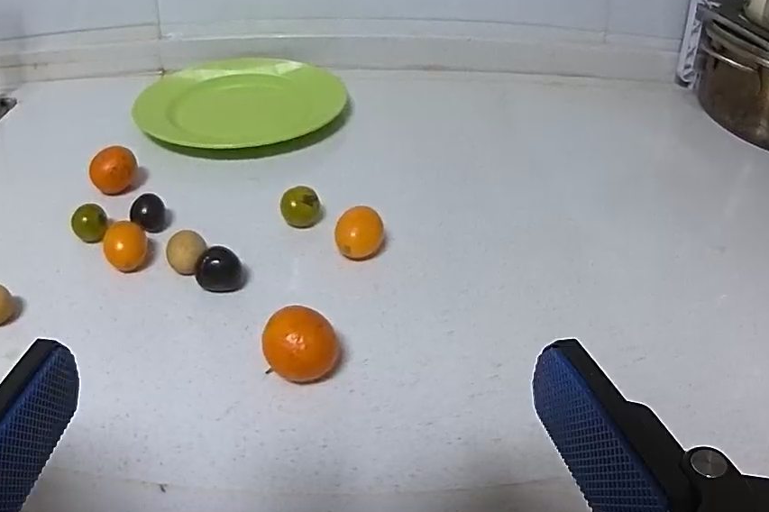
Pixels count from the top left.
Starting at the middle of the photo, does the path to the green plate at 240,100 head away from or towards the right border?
away from

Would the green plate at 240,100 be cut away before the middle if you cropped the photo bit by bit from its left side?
yes

